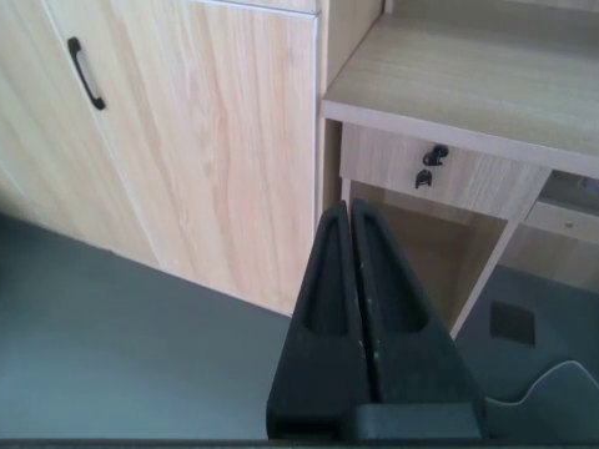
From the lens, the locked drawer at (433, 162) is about 0.52 m away.
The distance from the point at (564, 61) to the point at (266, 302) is 0.71 m.
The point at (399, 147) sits 0.53 m from the camera.
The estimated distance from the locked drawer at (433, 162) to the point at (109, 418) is 0.80 m.
